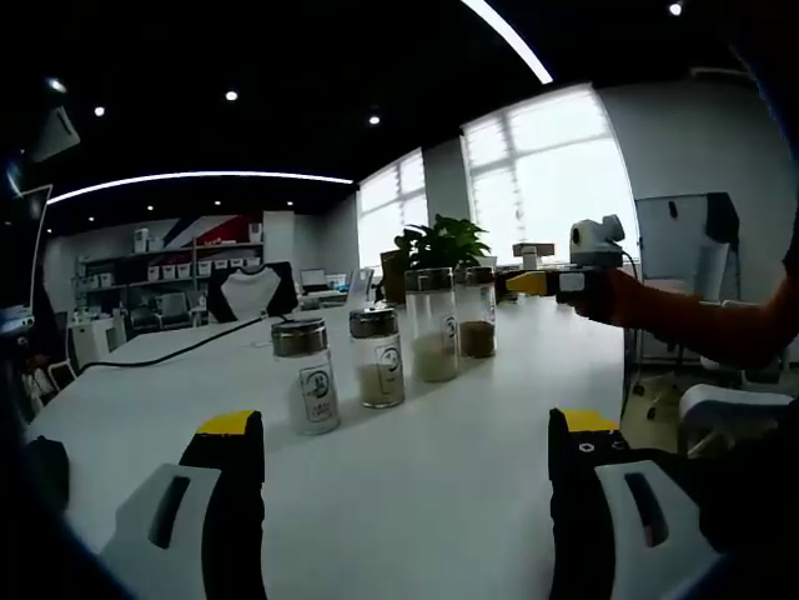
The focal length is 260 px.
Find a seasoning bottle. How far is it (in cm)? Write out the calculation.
Location: (372, 325)
Edge pixels: (355, 360), (400, 355)
Size in the image = √((400 - 355)² + (360 - 355)²) = 45 px
Real size ≈ 4.0 cm
Depth = focal length · real size / size in the image = 260 · 4.0 / 45 = 23.1 cm
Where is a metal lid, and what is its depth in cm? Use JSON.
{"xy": [303, 336], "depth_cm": 17.7}
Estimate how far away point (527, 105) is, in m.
1.961
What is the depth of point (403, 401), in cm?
23.9
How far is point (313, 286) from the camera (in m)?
3.195
